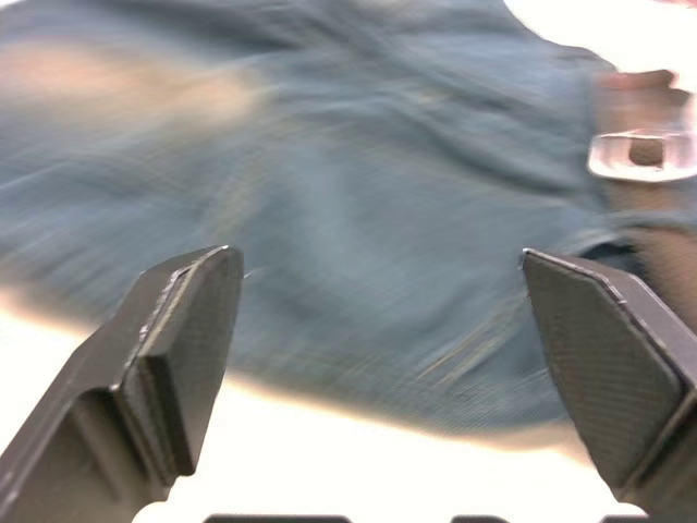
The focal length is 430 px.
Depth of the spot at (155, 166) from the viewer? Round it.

about 23 centimetres

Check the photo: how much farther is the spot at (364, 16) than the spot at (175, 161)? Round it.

about 13 centimetres

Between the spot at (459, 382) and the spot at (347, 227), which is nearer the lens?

the spot at (459, 382)

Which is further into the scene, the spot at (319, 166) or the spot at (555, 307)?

the spot at (319, 166)

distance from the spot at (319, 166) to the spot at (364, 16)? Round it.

about 19 centimetres

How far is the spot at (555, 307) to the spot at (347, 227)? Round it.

about 14 centimetres

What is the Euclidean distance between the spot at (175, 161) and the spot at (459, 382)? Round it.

about 18 centimetres

